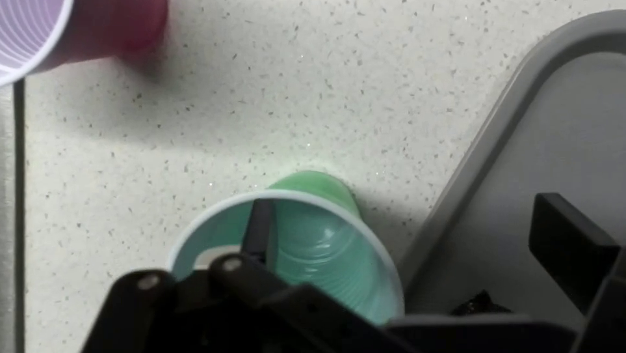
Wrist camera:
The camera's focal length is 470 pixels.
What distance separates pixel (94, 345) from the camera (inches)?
3.4in
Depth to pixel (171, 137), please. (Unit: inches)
11.5in
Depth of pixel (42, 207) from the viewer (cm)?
31.2cm
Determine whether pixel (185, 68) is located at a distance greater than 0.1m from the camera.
Yes
